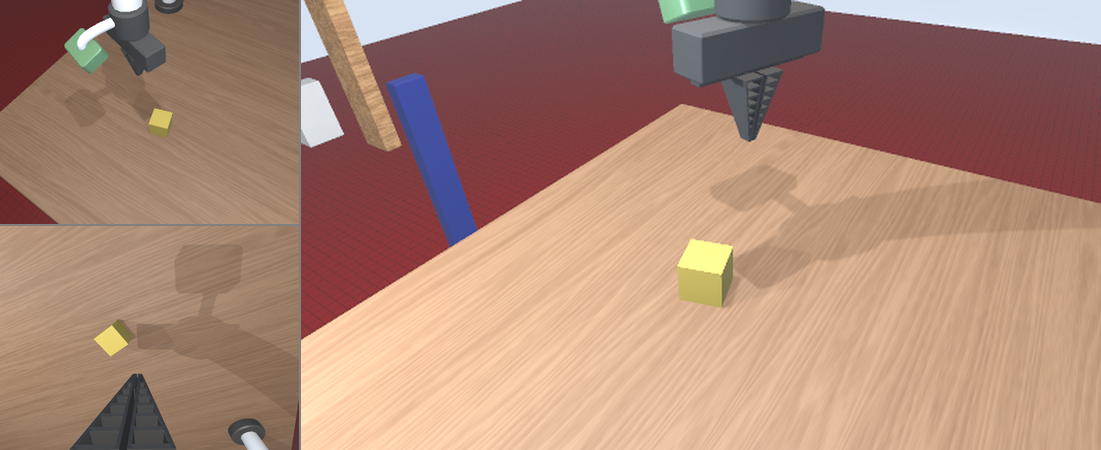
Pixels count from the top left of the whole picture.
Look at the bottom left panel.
the cube at (x=113, y=338) further than 50 cm from cam
Reply YES or NO.
NO
point (x=2, y=257) further than 10 cm from cam
Reply YES or NO.
YES
point (x=18, y=290) further than 9 cm from cam
Reply YES or NO.
YES
point (x=15, y=399) further than 70 cm from cam
Reply YES or NO.
NO
point (x=64, y=311) further than 50 cm from cam
Reply YES or NO.
NO
point (x=256, y=411) further than 80 cm from cam
Reply YES or NO.
NO
Distance of point (x=14, y=275) from camera < 40 cm? Reply YES or NO.
YES
